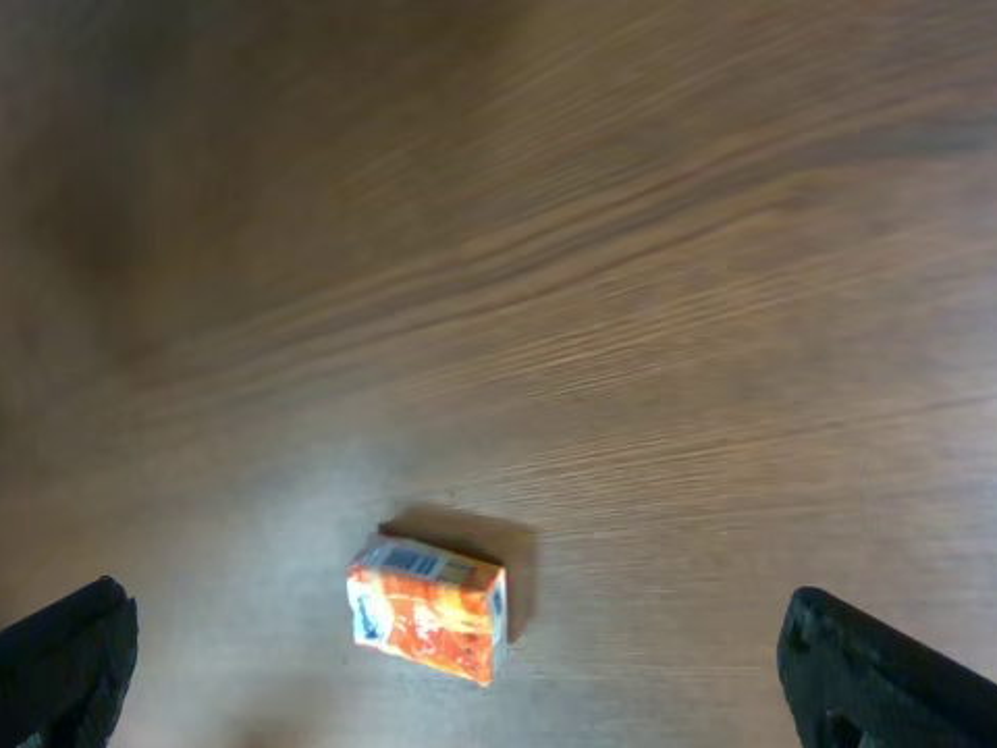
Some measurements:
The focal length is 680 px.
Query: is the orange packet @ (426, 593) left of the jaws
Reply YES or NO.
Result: YES.
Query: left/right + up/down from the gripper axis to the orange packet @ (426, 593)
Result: 1 centimetre left and 14 centimetres down.
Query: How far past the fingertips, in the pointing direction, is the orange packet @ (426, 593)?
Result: 16 centimetres.
